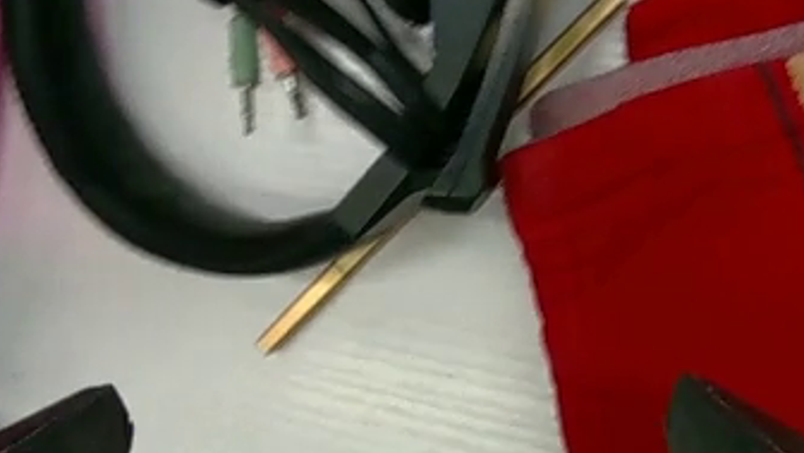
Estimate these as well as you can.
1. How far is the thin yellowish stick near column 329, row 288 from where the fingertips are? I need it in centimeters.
14.9 cm.
